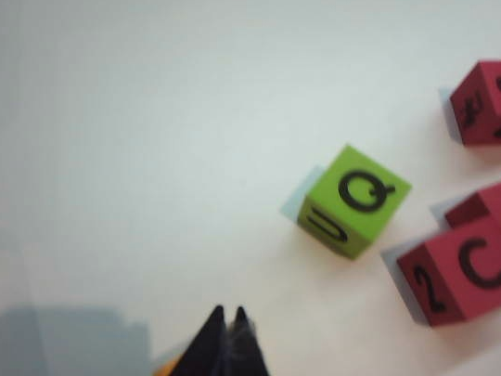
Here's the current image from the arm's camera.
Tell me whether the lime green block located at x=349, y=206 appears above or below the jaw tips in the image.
Above.

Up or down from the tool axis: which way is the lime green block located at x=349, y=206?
Down.

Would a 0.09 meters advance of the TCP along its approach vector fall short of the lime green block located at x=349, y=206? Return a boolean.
True

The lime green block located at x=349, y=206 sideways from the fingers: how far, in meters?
Right: 0.058 meters.

